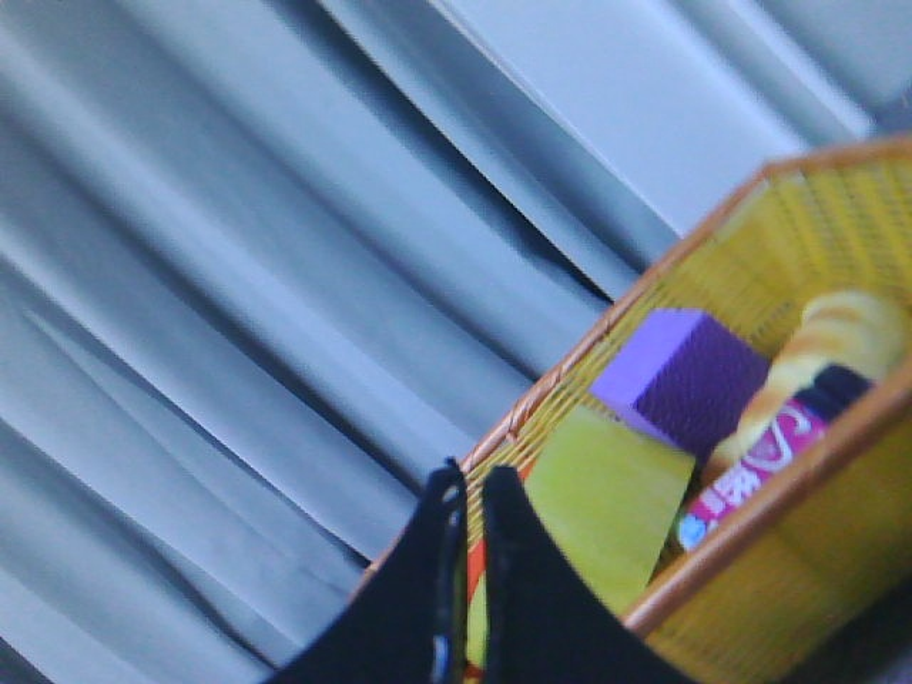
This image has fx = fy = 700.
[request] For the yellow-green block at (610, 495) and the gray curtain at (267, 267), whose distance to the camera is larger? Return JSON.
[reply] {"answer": "gray curtain"}
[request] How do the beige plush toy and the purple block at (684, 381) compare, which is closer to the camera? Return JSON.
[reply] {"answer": "beige plush toy"}
